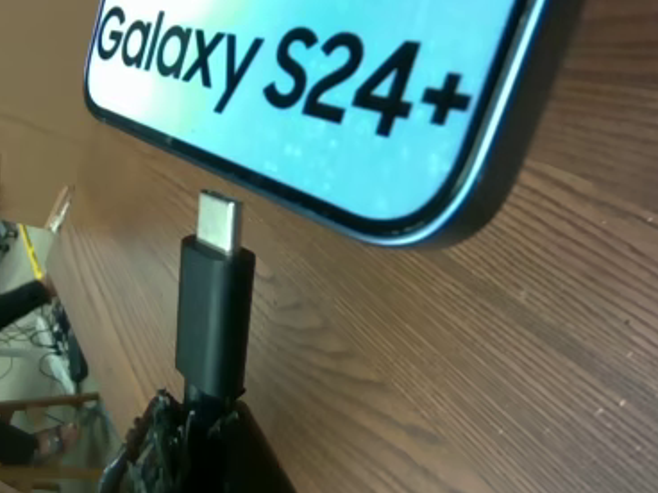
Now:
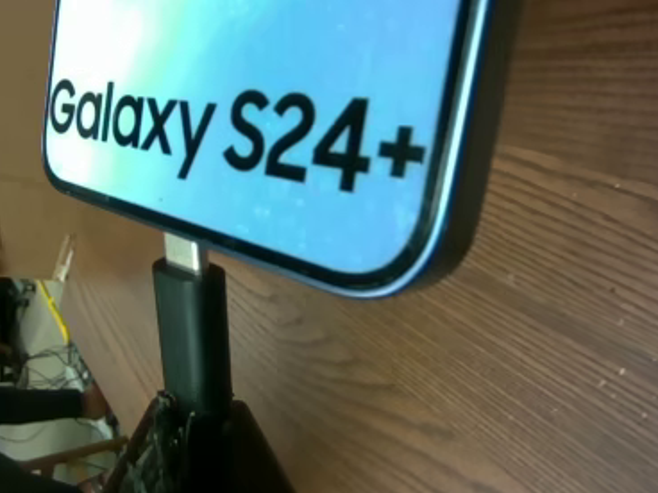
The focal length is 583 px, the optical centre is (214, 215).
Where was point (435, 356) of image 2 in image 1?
[432, 360]
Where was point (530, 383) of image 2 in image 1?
[525, 400]
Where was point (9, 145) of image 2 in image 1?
[22, 86]
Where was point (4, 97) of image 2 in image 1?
[24, 36]
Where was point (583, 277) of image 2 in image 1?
[598, 305]
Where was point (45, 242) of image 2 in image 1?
[43, 189]
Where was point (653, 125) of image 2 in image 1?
out of view
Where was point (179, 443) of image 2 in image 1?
on the gripper
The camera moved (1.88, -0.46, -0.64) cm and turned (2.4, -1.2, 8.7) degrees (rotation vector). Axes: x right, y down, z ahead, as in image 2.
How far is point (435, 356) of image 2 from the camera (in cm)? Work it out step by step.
Same point in image 1: (432, 360)
Lens distortion: small
Corrected for the turn = (432, 360) rotated by (-2.4, 1.2, -8.7) degrees = (470, 351)
Parallax in x = 470 − 435 = 35 px
Pixels from centre = 470 − 214 = 256 px
Depth = (focal length × move right − pixels from centre × move ahead) ÷ parallax = (583 × 1.88 − 256 × (-0.64)) ÷ 35 = (1096.04 − (-163.84)) ÷ 35 = 1259.88 ÷ 35 = 36.0 cm
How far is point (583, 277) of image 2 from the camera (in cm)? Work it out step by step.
Same point in image 1: (598, 305)
Lens distortion: small
Corrected for the turn = (598, 305) rotated by (-2.4, 1.2, -8.7) degrees = (629, 270)
Parallax in x = 629 − 583 = 46 px
Pixels from centre = 629 − 214 = 415 px
Depth = (focal length × move right − pixels from centre × move ahead) ÷ parallax = (583 × 1.88 − 415 × (-0.64)) ÷ 46 = (1096.04 − (-265.6)) ÷ 46 = 1361.64 ÷ 46 = 29.6 cm
